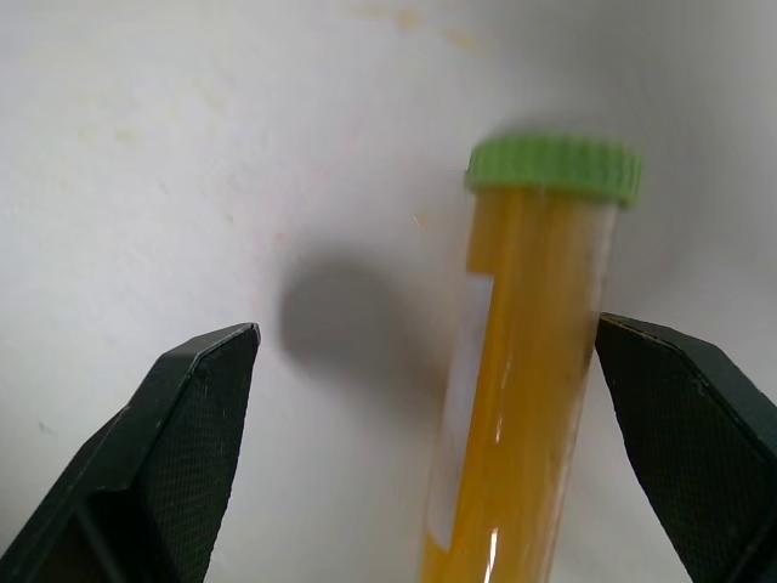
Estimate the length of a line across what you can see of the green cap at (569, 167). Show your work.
Actual size ≈ 3.4 cm
Edges: (471, 157), (641, 176)
Size in the image = √((641 − 471)² + (176 − 157)²) = 171 px
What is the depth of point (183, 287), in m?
0.116
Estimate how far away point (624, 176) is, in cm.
8.9
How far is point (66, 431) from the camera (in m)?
0.119
